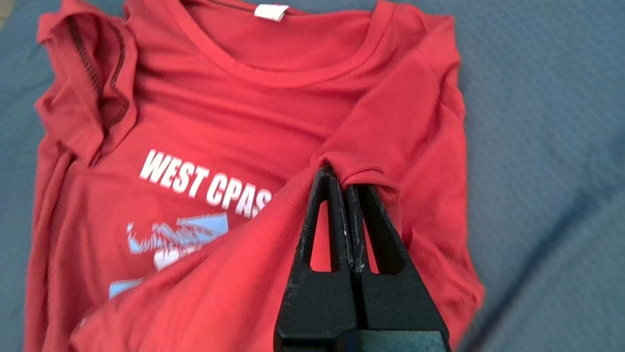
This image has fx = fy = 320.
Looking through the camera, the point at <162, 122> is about 29.0 centimeters away.
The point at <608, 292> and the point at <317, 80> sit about 26.5 centimeters from each other.
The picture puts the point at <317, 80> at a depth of 26.5 centimeters.
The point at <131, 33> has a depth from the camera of 28.1 centimeters.
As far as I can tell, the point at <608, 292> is 21.9 centimeters from the camera.
